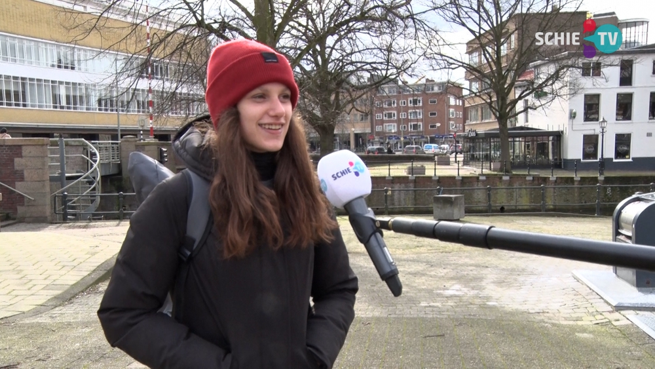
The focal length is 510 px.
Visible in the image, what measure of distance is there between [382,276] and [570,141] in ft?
129

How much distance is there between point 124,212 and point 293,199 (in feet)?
45.6

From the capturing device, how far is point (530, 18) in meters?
28.0

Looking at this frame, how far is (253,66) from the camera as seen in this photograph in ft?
5.57

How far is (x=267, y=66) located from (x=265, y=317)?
0.83 meters

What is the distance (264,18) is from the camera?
9.59m

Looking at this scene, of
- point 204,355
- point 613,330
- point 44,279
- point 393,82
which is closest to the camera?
point 204,355

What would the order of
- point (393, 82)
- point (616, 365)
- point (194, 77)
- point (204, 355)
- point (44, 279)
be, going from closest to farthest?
point (204, 355) → point (616, 365) → point (44, 279) → point (194, 77) → point (393, 82)

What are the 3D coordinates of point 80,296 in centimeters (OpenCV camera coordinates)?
(-309, 140, 632)

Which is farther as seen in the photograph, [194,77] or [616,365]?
[194,77]

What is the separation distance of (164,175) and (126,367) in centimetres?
252

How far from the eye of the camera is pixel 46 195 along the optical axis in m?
13.4

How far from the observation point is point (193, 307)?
5.29ft

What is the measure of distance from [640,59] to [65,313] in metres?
40.8

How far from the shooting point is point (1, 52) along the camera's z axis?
36562mm

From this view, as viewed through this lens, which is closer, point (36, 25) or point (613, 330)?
point (613, 330)

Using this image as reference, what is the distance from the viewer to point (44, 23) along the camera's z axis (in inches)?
1533

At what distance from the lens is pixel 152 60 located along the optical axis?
1098cm

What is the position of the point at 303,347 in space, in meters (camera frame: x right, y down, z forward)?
(-0.08, 0.53, 1.65)

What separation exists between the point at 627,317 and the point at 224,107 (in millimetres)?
5131

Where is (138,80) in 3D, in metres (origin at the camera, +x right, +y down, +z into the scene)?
(-4.23, -2.32, 11.31)

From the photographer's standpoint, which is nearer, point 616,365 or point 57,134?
point 616,365

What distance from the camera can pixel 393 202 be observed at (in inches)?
1020
